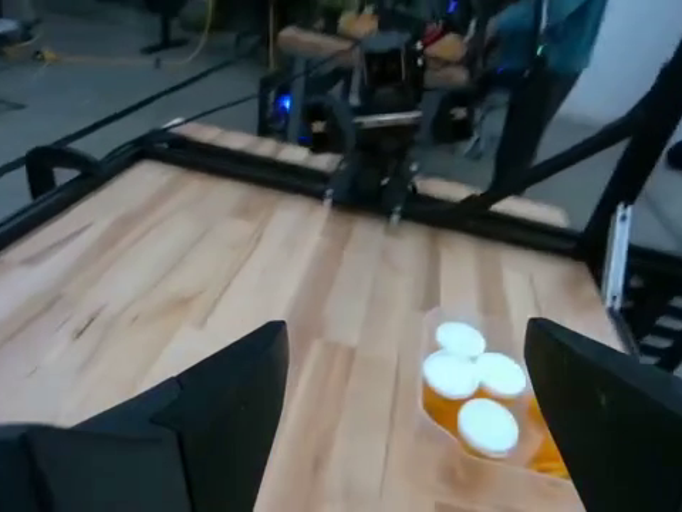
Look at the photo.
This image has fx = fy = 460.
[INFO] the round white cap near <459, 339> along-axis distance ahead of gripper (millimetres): 272
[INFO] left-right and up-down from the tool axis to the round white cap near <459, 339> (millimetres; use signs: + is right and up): (70, -154)
